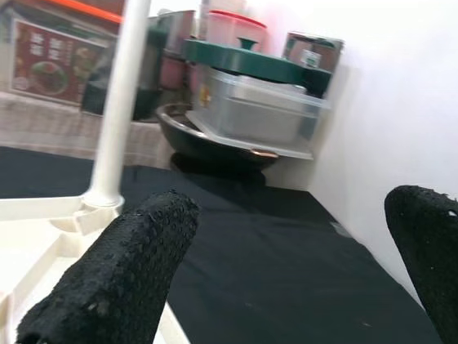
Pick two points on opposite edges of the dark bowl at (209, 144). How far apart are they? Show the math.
Real span: about 27.7 cm
Opposite edges: (157, 117), (258, 171)
Apparent span = sqrt((258 - 157)^2 + (171 - 117)^2) = 115 px
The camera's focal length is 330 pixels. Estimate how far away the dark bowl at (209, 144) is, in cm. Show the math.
Depth = focal length * real span / apparent span = 330 * 27.7 / 115 = 79.5 cm
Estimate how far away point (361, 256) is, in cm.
64.9
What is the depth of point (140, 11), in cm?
40.6
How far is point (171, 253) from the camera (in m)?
0.083
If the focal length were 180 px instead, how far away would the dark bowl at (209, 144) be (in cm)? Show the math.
Depth = focal length * real span / apparent span = 180 * 27.7 / 115 = 43.4 cm
